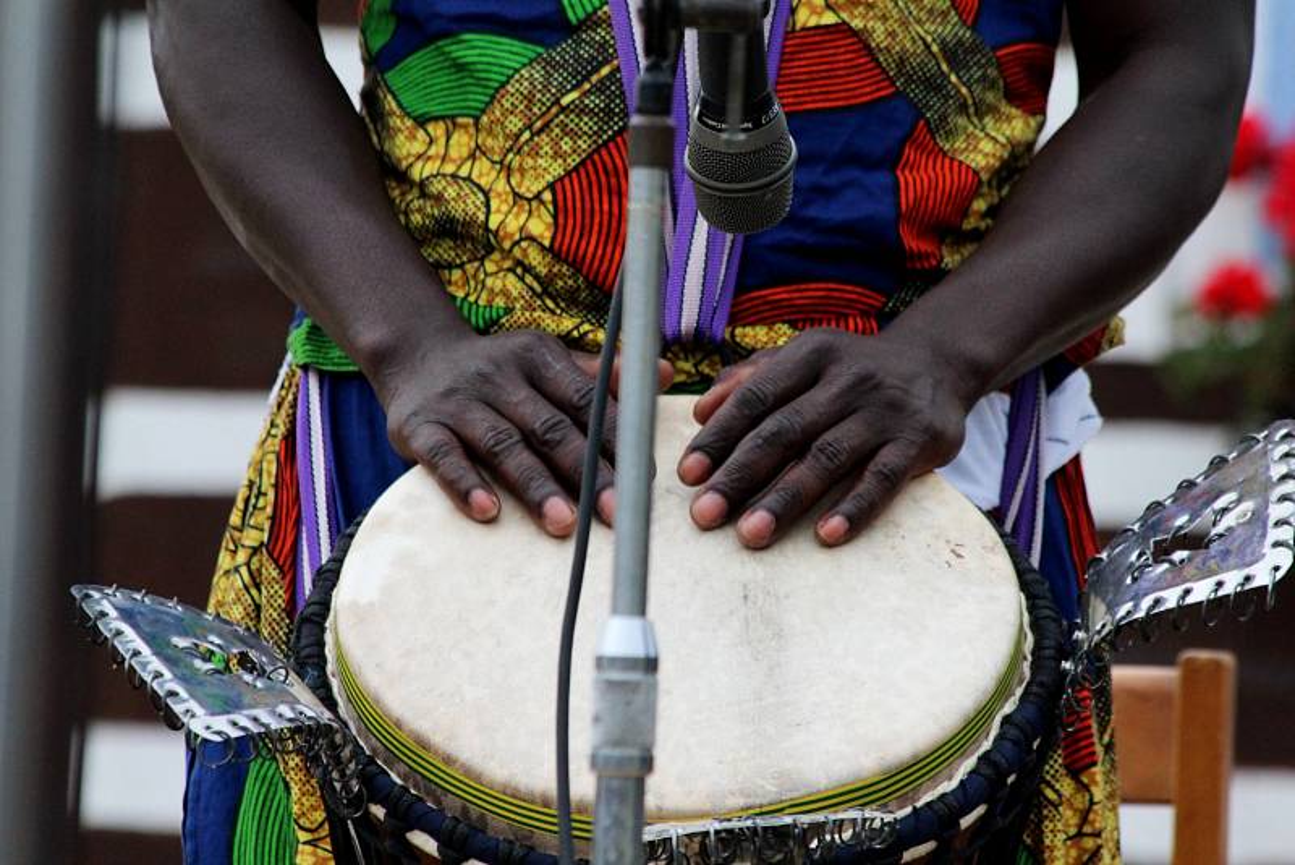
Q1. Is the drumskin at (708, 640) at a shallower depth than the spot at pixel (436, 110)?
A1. Yes

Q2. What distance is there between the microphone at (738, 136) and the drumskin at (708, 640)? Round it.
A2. About 1 ft

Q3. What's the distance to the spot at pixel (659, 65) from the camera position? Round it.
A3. About 4 ft

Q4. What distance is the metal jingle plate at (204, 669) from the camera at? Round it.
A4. About 5 ft

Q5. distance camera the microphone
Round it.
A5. About 4 ft

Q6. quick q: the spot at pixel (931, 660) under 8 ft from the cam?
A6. Yes

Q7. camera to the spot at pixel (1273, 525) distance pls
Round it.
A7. About 5 ft

